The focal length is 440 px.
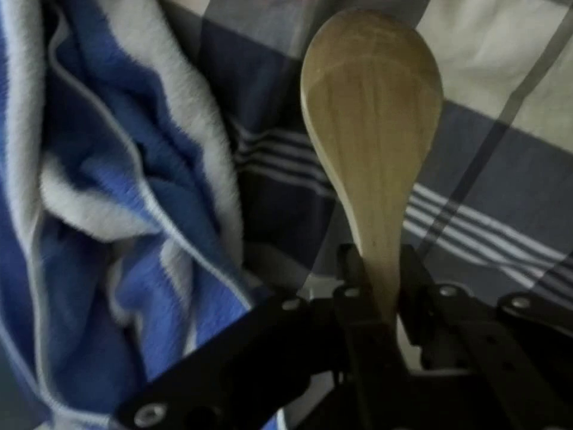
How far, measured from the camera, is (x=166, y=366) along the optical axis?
0.346m

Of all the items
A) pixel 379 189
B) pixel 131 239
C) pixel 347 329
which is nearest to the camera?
pixel 347 329

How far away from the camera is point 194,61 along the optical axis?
0.319 m

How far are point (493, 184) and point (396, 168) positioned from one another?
165mm

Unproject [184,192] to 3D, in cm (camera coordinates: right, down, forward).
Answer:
(-7.2, -1.6, 31.2)

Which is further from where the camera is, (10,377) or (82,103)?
(10,377)

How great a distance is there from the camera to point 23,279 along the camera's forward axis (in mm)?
375

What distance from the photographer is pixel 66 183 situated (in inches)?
12.13

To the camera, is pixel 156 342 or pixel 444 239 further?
pixel 156 342

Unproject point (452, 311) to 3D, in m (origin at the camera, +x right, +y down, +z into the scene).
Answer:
(0.044, 0.026, 0.115)

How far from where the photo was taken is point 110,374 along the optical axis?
0.370 metres

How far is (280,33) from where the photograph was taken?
27.8 centimetres

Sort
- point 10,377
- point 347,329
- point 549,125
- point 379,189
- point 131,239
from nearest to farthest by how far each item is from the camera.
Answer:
1. point 347,329
2. point 379,189
3. point 549,125
4. point 131,239
5. point 10,377

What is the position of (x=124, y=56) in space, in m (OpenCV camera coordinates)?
(-0.112, -0.110, 0.308)

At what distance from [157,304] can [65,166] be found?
12.0 centimetres

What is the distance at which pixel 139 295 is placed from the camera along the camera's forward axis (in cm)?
34.5

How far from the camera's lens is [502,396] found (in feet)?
0.257

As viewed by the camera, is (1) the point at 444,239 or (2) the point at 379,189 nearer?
(2) the point at 379,189

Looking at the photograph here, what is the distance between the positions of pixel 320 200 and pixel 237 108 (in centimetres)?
8.9

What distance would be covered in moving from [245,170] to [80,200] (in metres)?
0.115

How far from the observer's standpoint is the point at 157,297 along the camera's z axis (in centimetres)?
33.1

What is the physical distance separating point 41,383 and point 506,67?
1.286ft

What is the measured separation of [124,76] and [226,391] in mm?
287
